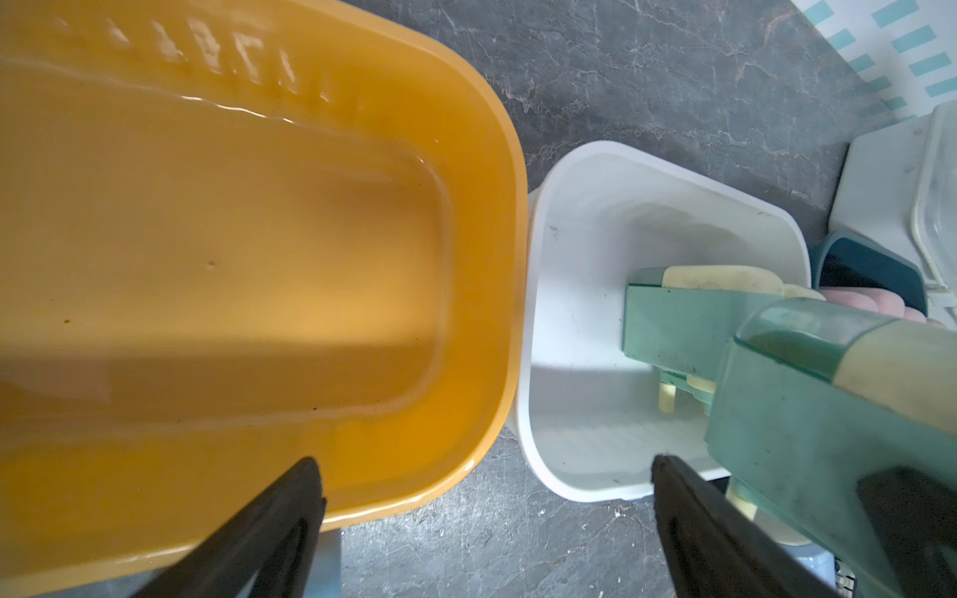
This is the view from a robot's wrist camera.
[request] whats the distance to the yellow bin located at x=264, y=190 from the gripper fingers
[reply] I estimate 149 mm.
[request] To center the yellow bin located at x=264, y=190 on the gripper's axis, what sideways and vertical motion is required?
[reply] Go 100 mm left and 57 mm up.
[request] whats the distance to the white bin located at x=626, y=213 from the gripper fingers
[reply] I estimate 201 mm.
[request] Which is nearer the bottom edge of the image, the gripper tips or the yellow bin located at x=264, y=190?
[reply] The gripper tips are nearer the bottom of the image than the yellow bin located at x=264, y=190.
